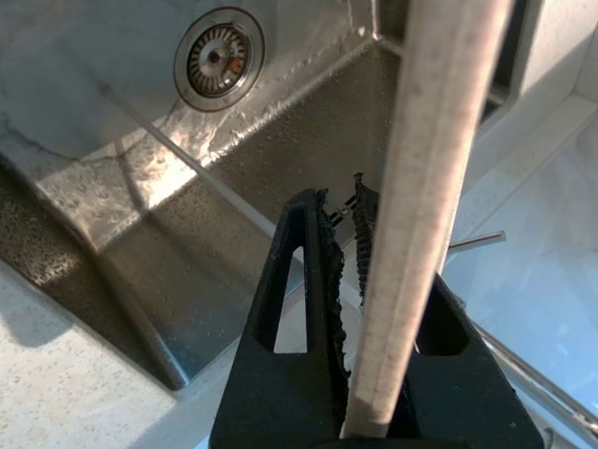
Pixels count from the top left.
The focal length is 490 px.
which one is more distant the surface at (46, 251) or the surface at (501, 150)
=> surface at (501, 150)
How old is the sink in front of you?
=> Can't tell from the photo
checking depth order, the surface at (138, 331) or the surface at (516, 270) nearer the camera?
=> surface at (138, 331)
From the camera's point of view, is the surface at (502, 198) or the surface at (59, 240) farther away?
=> surface at (502, 198)
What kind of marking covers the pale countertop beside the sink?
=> Small speckles
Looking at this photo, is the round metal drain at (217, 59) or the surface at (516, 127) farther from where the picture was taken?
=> surface at (516, 127)
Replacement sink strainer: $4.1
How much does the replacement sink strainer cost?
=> The replacement sink strainer costs $4.1.
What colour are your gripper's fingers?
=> Your gripper's fingers are black.
